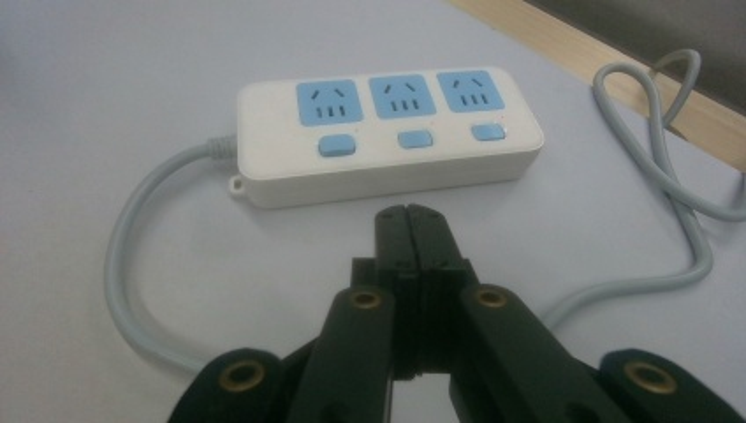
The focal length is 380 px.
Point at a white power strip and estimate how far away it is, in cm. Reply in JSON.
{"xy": [363, 136], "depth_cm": 20.3}
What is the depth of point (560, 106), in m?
0.270
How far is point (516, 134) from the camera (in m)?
0.211
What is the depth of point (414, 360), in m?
0.082
